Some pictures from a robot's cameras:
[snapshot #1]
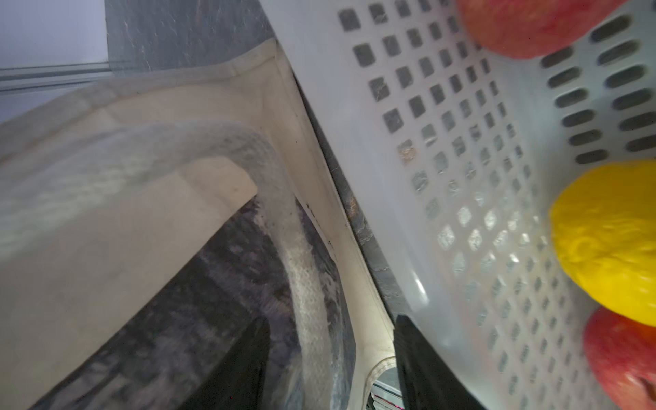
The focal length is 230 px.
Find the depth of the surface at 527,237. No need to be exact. The surface at 527,237 is at a depth of 0.11 m.
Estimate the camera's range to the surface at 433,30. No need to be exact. The distance between the camera and the surface at 433,30 comes out to 0.09 m.
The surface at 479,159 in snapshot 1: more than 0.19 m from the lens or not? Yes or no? no
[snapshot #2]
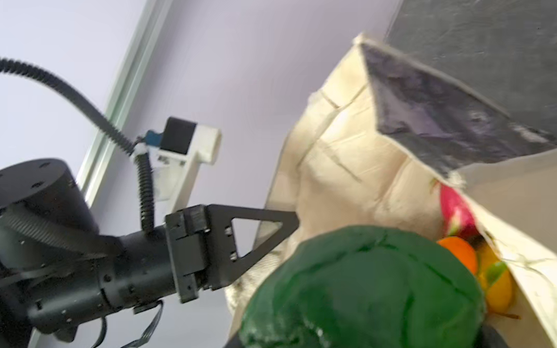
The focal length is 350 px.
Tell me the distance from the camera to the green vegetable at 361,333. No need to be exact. The range from the camera to the green vegetable at 361,333 is 0.08 m.
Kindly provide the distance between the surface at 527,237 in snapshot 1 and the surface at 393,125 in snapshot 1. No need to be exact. Straight-line distance, the surface at 527,237 in snapshot 1 to the surface at 393,125 in snapshot 1: 0.09 m.
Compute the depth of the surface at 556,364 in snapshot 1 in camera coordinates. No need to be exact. The distance between the camera and the surface at 556,364 in snapshot 1 comes out to 0.10 m.
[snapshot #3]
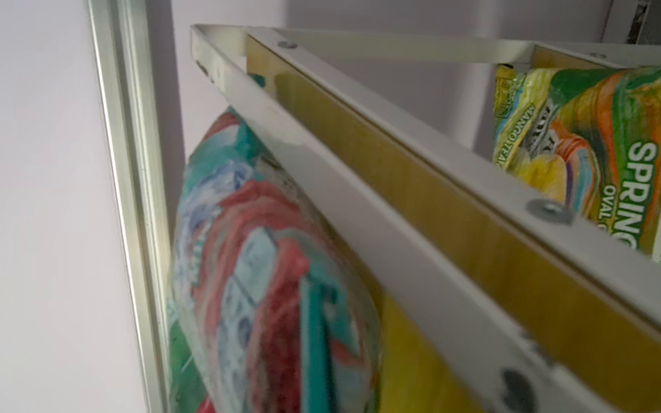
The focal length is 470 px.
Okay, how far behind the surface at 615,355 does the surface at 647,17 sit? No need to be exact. The range offset of the surface at 647,17 beyond the surface at 615,355 is 0.32 m.
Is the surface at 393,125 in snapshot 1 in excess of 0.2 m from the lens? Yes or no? no
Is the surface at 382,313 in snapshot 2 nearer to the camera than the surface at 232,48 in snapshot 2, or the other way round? Of the surface at 232,48 in snapshot 2 and the surface at 382,313 in snapshot 2, the camera is closer to the surface at 382,313 in snapshot 2.
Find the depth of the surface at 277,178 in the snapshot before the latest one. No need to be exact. Relative to the camera, the surface at 277,178 in the snapshot before the latest one sits at a depth of 0.39 m.
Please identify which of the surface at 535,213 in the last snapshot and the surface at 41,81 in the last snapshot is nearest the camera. Of the surface at 535,213 in the last snapshot and the surface at 41,81 in the last snapshot, the shallower in depth is the surface at 535,213 in the last snapshot.
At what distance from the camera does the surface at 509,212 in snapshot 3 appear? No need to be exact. The surface at 509,212 in snapshot 3 appears at a camera distance of 0.09 m.
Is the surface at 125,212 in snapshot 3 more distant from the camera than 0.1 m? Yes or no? yes
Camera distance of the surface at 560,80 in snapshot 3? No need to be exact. The distance between the camera and the surface at 560,80 in snapshot 3 comes out to 0.25 m.
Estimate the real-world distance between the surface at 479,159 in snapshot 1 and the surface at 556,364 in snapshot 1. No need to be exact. The Euclidean distance from the surface at 479,159 in snapshot 1 to the surface at 556,364 in snapshot 1 measures 0.10 m.
